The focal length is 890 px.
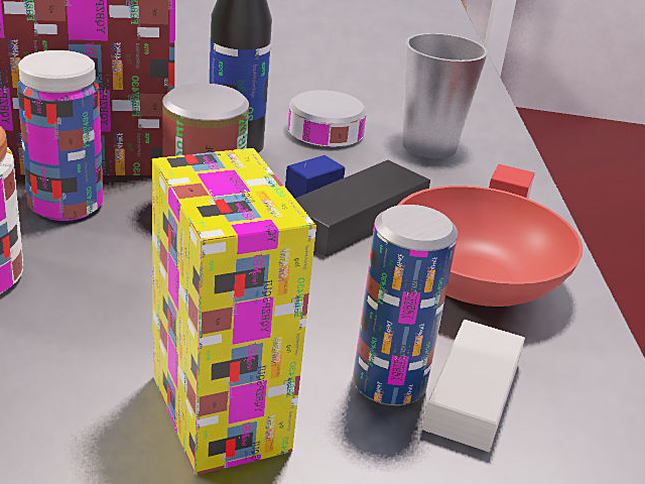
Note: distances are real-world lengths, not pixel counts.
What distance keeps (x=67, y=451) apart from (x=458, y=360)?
26.8cm

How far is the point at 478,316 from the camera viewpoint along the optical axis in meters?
0.720

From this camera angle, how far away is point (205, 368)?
0.504 metres

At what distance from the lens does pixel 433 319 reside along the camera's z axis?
0.584 meters

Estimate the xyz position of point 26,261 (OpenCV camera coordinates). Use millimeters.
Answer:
(-241, 16, 725)

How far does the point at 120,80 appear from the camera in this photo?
2.670 feet

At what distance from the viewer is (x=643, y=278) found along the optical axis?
2353 millimetres

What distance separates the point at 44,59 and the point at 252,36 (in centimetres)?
20.8

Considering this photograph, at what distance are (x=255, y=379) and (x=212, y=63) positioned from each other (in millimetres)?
450

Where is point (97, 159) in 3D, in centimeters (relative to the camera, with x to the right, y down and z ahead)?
(-19.6, -7.1, 77.3)

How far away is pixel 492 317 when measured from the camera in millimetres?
721

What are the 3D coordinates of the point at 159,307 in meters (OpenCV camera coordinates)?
(-0.104, 0.042, 0.569)

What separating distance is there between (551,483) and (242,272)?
25.0 centimetres

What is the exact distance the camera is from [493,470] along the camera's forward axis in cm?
57.5

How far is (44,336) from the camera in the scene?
2.119 feet

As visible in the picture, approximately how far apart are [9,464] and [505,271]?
43.3cm

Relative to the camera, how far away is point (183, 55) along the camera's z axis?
3.800 feet
